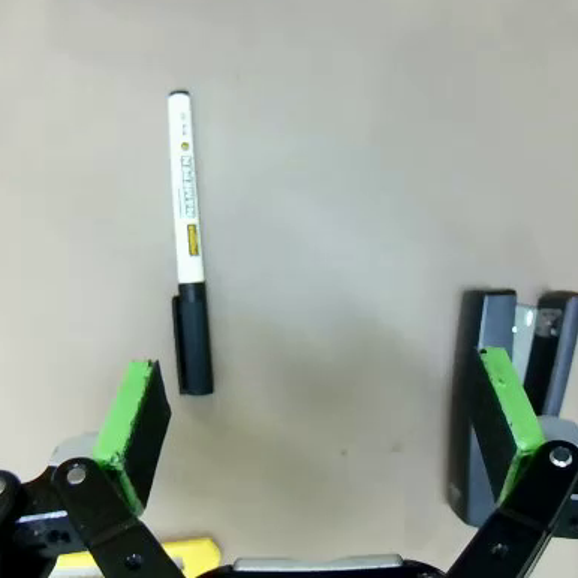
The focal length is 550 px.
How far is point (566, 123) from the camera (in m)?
0.269
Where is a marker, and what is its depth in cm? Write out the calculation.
Location: (189, 307)
Edge pixels: (172, 93), (196, 395)
Apparent span = sqrt((196 - 172)^2 + (395 - 93)^2) = 303 px
Real span: about 13.6 cm
Distance = focal length * real span / apparent span = 550 * 13.6 / 303 = 24.7 cm
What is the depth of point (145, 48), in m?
0.248
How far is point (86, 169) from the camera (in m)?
0.240
